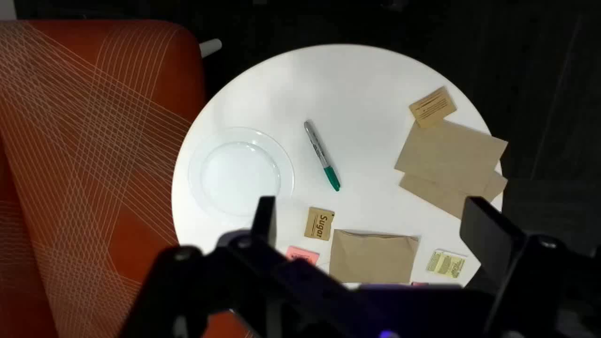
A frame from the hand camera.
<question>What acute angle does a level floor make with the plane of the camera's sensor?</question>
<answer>About 20 degrees.</answer>
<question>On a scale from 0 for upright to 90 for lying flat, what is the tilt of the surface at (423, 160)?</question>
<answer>About 88 degrees.</answer>
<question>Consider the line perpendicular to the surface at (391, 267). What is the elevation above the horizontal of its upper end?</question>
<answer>About 89 degrees.</answer>
